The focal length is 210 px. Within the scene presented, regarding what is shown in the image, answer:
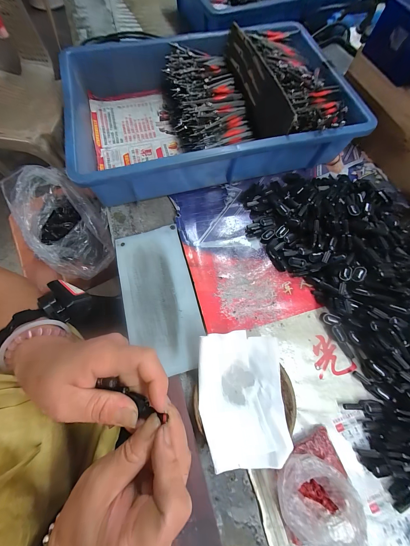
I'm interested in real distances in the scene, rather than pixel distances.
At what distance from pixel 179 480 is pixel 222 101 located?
46.1 centimetres

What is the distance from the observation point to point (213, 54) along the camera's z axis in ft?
1.25

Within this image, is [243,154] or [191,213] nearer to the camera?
[243,154]

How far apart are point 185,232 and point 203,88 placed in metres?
0.24

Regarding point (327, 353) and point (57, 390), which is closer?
point (57, 390)

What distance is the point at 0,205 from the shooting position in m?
1.09

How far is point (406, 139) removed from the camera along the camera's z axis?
0.34 metres

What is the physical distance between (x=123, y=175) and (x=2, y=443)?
12.04 inches

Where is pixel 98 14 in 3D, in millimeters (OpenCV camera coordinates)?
(-291, -704, 537)

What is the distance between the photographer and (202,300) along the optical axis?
11.33 inches

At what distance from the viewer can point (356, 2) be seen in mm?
436

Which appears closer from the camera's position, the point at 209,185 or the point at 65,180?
the point at 209,185

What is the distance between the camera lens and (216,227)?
0.33m

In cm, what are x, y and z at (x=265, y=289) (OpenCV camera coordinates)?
(8.4, 2.1, 30.1)

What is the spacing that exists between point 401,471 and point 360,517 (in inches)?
2.86

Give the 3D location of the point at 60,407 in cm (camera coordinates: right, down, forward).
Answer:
(-10.6, 9.8, 15.6)

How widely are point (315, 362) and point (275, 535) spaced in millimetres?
170

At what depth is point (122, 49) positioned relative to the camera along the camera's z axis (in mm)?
356

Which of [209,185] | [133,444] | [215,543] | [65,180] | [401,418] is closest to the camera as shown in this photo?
[133,444]

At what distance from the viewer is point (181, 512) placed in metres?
0.13

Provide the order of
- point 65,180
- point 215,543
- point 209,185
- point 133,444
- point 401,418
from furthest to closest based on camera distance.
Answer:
1. point 65,180
2. point 209,185
3. point 401,418
4. point 215,543
5. point 133,444

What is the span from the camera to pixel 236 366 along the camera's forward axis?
0.26 m

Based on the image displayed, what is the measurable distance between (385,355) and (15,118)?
1.23 metres
